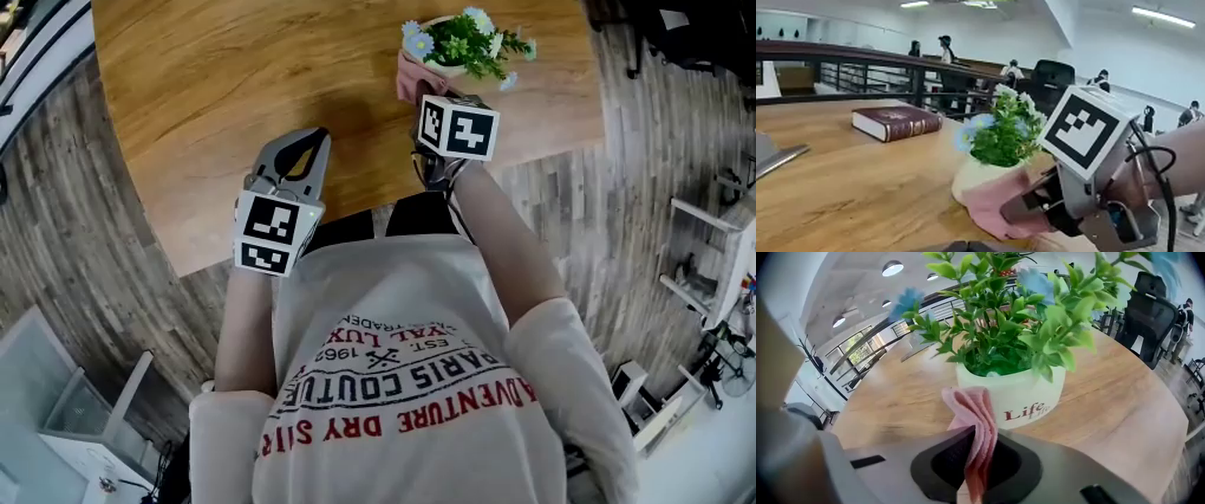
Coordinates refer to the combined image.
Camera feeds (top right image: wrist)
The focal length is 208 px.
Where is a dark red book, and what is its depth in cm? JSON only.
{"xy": [897, 124], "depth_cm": 50.0}
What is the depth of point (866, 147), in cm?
43.1
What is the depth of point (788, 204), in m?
0.22
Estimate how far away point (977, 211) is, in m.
0.28
